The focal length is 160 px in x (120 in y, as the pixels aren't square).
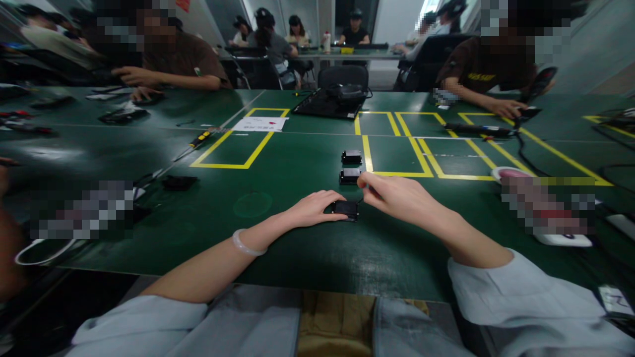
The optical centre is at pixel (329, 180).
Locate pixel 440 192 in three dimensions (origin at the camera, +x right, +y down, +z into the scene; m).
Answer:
(0.292, 0.043, 0.414)

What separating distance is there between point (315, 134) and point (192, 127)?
561 millimetres

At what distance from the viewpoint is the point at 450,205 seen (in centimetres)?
38.1

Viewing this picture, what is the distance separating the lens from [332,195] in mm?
340

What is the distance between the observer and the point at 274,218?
11.40 inches

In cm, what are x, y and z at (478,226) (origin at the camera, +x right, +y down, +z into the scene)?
(31.8, 13.1, 33.5)

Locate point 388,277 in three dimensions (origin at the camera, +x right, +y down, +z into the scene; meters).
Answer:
(0.101, 0.219, 0.268)

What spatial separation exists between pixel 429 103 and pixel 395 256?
3.819ft

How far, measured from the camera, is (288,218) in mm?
287

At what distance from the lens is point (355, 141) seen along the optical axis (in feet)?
1.98

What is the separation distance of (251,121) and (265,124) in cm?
7.6

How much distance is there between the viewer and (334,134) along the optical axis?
63.2 centimetres

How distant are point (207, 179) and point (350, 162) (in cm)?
42.6

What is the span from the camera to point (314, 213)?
30.1cm

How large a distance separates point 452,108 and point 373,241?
99.5cm

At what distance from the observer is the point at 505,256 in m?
0.19

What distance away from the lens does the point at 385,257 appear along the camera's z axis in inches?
11.37
